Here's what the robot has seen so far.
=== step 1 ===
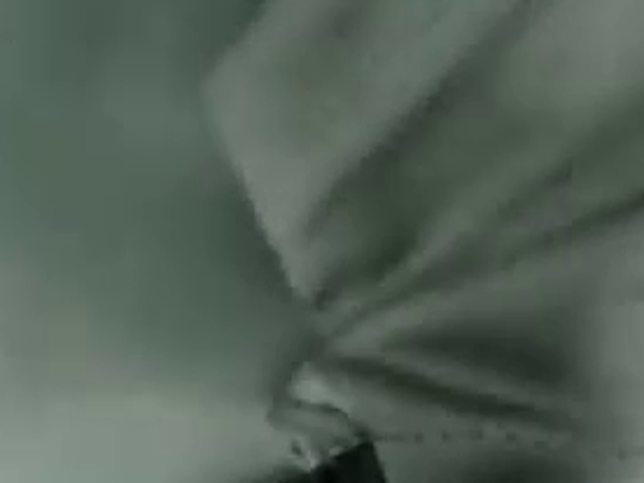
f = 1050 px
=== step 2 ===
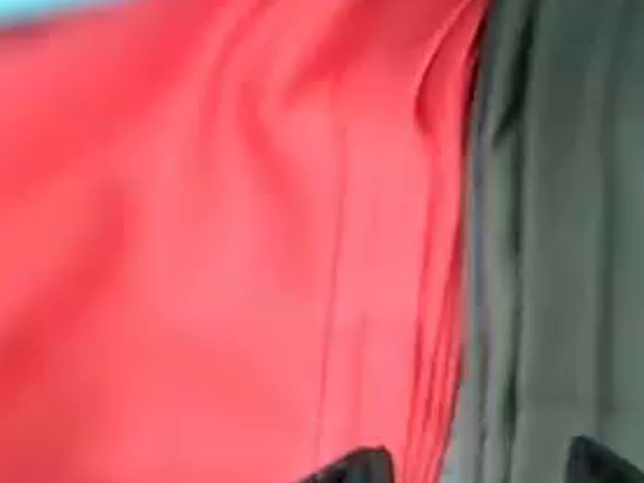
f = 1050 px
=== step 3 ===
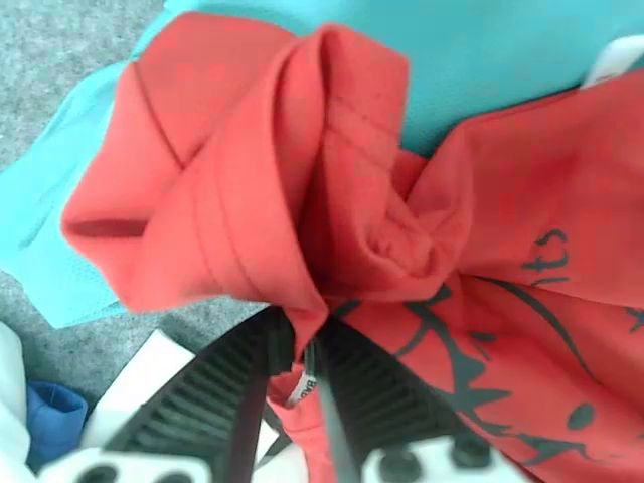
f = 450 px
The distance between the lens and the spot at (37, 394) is 7.0 inches.
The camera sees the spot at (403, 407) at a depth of 3.5 inches.
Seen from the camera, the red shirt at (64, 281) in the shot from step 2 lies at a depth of 8.1 inches.
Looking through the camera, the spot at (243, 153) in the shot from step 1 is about 4.9 inches away.
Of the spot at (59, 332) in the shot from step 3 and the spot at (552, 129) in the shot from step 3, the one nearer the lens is the spot at (552, 129) in the shot from step 3.
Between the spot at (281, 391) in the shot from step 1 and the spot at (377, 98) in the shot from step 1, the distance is 1.6 inches.
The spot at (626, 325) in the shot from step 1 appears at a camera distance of 5.1 inches.
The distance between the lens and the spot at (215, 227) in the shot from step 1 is 5.0 inches.
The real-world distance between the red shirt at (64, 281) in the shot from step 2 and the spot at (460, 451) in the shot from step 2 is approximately 3.3 inches.
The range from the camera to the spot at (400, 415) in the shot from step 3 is 3.5 inches.
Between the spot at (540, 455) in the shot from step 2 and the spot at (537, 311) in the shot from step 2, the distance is 1.1 inches.
